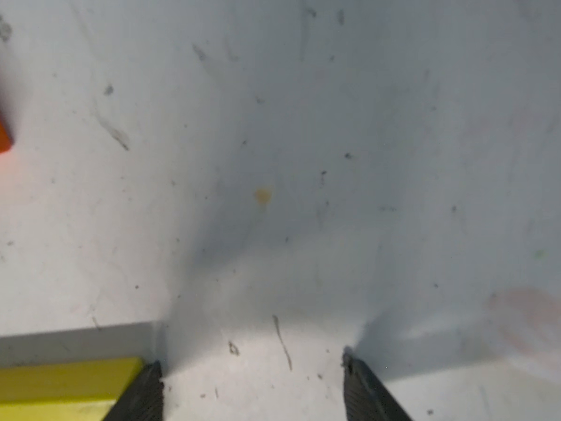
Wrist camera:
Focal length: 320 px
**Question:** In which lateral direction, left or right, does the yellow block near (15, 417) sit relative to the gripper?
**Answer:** Left

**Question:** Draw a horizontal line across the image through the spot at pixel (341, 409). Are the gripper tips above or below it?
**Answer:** Above

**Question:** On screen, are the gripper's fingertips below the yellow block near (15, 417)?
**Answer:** No

